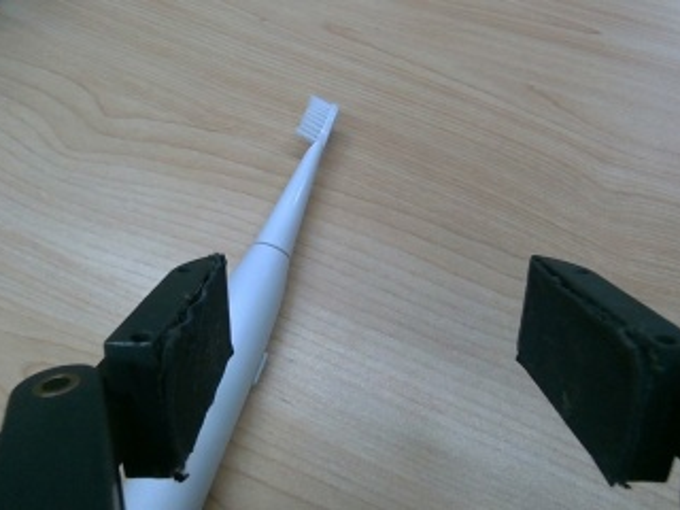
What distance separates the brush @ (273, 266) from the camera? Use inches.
About 6.9 inches
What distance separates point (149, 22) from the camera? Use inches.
About 10.6 inches
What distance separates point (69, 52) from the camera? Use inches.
About 10.1 inches
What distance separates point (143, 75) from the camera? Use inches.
About 9.8 inches
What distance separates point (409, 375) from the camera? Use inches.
About 6.9 inches
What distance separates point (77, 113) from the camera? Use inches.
About 9.3 inches
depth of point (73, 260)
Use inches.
About 7.8 inches
